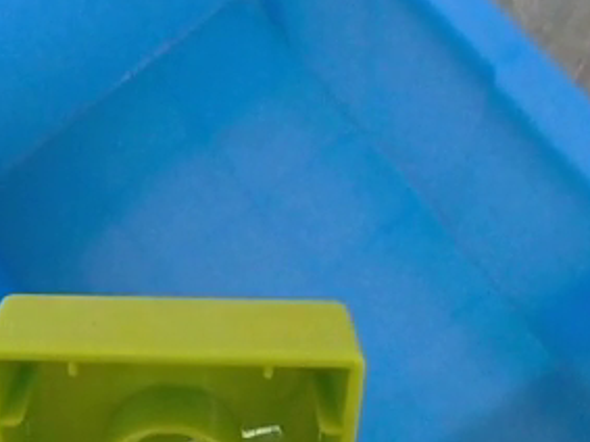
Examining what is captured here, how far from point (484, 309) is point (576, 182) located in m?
0.102

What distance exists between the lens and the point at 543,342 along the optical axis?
0.253 m

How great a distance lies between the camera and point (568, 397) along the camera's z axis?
251mm

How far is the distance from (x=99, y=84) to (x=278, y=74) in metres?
0.063

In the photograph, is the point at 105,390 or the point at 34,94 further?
the point at 34,94

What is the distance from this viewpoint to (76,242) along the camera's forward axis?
10.98 inches

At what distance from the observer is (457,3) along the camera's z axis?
6.70 inches

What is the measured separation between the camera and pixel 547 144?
0.164 metres

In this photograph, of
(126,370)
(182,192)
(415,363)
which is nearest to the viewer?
(126,370)

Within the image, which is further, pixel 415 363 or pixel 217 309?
pixel 415 363

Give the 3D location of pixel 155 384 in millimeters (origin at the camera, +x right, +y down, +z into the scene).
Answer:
(-13, 15, 74)

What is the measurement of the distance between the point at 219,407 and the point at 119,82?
23.2cm

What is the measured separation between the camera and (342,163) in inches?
10.87

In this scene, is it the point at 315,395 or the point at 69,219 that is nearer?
the point at 315,395

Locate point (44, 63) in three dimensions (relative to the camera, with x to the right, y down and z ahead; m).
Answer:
(-0.080, -0.050, 0.253)

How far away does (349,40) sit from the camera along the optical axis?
23.4 centimetres

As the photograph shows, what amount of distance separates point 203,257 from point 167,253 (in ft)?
0.041

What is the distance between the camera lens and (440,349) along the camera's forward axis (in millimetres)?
259

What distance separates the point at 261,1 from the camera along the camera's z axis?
11.09 inches

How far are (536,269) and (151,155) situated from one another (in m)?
0.134

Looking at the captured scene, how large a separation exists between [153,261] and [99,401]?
0.667ft

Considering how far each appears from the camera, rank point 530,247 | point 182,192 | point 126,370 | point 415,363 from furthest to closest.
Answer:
1. point 182,192
2. point 415,363
3. point 530,247
4. point 126,370

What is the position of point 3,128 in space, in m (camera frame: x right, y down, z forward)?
(-0.098, -0.031, 0.265)
